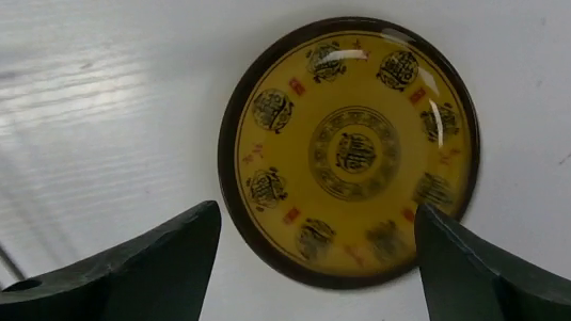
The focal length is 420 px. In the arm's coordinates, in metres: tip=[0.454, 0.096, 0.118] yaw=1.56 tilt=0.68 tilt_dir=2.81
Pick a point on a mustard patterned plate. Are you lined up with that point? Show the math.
Mustard patterned plate: pixel (349, 129)
Spot straight below the gripper: (283, 159)
Offset right in the picture ≈ 0.037 m
Offset up in the picture ≈ 0.014 m
Picture right, in the arm's axes = (cos(yaw), sin(yaw)) = (cos(1.56), sin(1.56)) = (0.011, 1.000)
Picture up, in the arm's axes = (-sin(yaw), cos(yaw)) = (-1.000, 0.011)
Move = offset right × picture right + offset up × picture up = 0.037 × (0.011, 1.000) + 0.014 × (-1.000, 0.011) = (-0.014, 0.037) m
Goal = tip + move = (0.454, 0.096) + (-0.014, 0.037) = (0.440, 0.133) m
Length of the move = √((-0.014)² + 0.037²) = 0.040 m
Lined up (within 0.02 m)? 0.040 ≥ 0.02, so no
